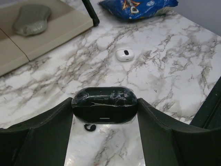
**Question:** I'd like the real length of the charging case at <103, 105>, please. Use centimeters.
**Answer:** 6 cm

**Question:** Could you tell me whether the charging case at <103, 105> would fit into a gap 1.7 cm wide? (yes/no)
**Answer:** no

